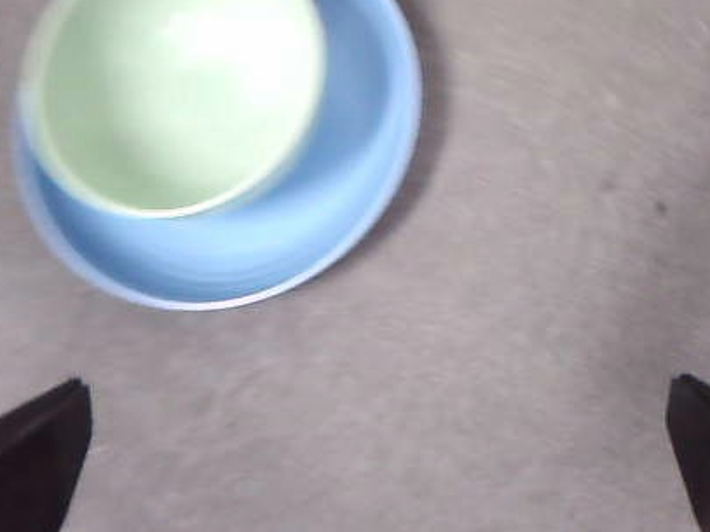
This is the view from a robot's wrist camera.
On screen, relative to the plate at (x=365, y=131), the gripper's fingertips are lower.
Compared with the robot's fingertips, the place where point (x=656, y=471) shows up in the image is lower.
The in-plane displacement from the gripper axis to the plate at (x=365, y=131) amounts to 0.7 cm left and 2.7 cm down.
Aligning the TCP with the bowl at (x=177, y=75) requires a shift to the left.
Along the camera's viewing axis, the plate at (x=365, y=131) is 37.7 cm out.
